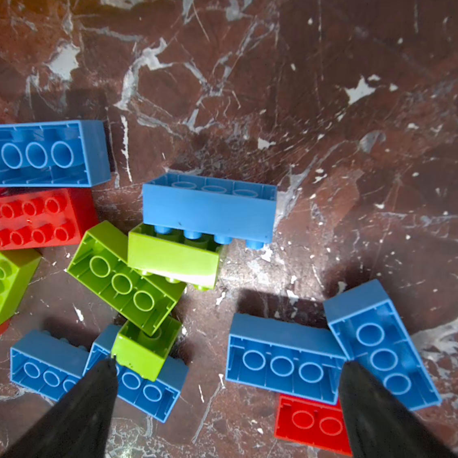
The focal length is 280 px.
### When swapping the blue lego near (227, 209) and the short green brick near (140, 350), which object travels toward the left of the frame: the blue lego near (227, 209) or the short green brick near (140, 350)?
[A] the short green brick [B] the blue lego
B

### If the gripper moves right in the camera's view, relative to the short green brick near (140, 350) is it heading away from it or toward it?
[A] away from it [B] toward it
A

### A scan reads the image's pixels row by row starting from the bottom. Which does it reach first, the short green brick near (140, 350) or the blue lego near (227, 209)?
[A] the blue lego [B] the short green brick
B

